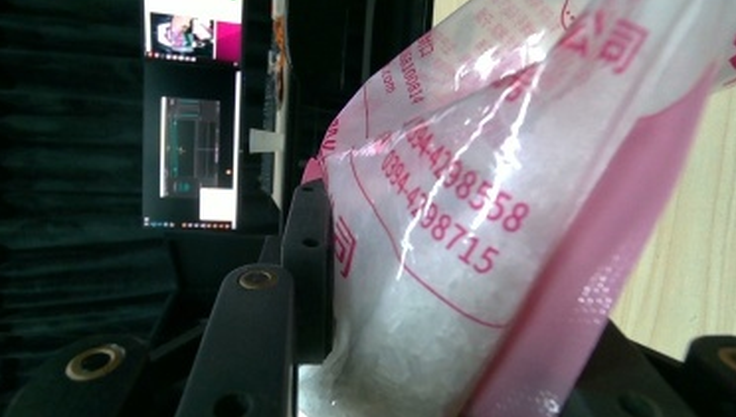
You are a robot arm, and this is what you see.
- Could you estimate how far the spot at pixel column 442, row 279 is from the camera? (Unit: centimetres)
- Estimated at 7.0 cm.
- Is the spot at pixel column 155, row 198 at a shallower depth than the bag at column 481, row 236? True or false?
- false
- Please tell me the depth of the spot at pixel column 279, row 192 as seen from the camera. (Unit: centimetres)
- It's roughly 126.8 cm from the lens.
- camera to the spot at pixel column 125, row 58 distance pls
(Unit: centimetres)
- Maybe 171.1 cm.
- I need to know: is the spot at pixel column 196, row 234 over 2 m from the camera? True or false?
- false
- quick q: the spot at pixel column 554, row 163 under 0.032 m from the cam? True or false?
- false
